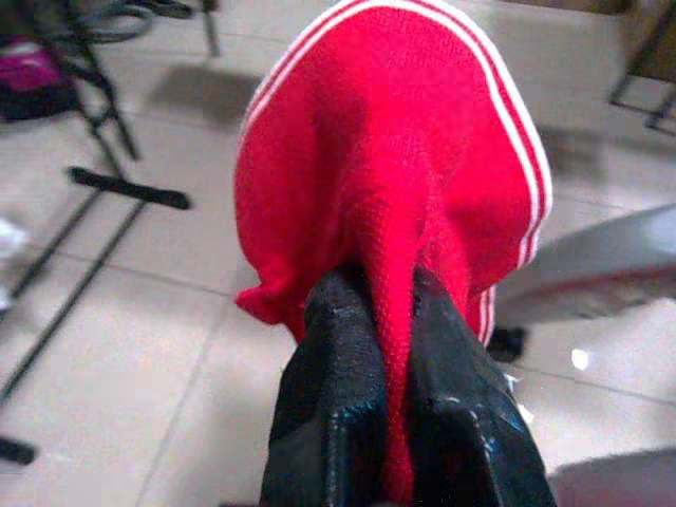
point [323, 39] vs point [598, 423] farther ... point [598, 423]
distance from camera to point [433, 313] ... 7 cm
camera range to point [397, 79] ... 10 cm
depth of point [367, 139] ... 9 cm
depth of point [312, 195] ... 12 cm
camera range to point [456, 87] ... 11 cm
